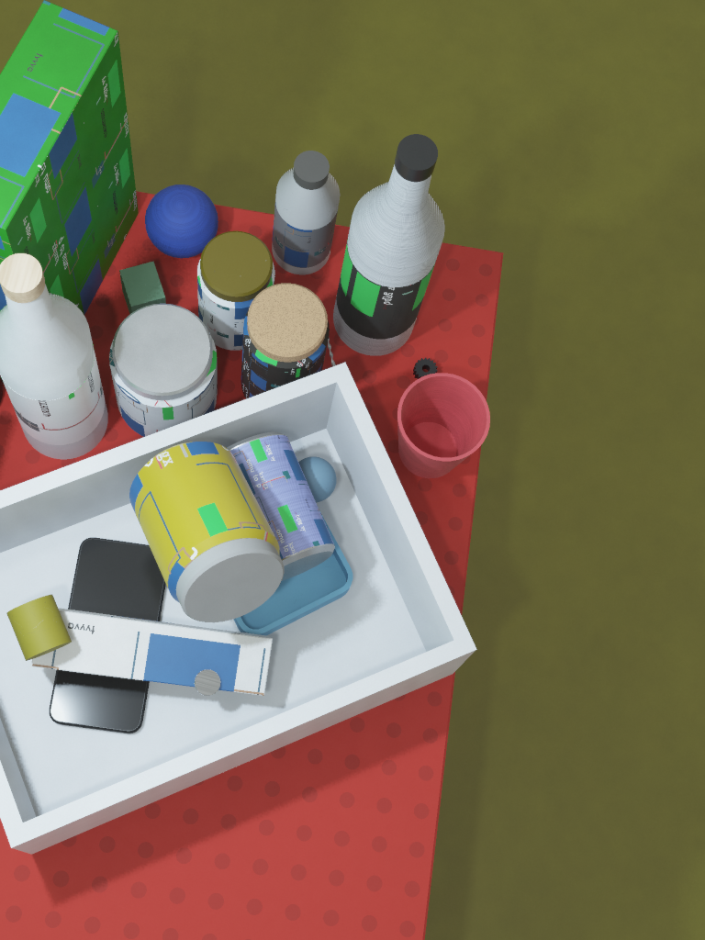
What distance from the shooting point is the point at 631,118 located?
216.3 centimetres

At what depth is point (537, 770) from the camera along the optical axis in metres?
1.85

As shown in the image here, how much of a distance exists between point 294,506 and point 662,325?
1080mm

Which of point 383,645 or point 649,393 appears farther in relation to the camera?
point 649,393

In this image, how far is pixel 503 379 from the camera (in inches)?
79.25

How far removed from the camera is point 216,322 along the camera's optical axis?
123.0cm

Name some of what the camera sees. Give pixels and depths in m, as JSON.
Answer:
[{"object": "box", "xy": [160, 652], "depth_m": 1.135}, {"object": "ball", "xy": [181, 220], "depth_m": 1.250}]

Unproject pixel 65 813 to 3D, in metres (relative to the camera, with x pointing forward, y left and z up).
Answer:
(1.035, 0.212, -0.254)

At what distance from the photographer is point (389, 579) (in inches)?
48.50

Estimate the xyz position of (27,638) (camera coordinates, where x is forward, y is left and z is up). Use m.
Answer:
(1.081, 0.250, -0.130)

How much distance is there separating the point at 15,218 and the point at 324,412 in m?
0.34

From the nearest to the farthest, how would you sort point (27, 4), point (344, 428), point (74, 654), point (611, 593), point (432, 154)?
point (432, 154), point (74, 654), point (344, 428), point (611, 593), point (27, 4)

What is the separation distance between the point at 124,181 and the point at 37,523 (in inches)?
12.16

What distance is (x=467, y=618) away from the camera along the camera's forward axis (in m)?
1.90

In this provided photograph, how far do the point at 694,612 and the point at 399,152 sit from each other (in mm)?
1100

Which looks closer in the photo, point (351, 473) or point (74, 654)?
point (74, 654)

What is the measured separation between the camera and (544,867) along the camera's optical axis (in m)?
1.81

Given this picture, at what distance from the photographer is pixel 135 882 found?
114.0 cm
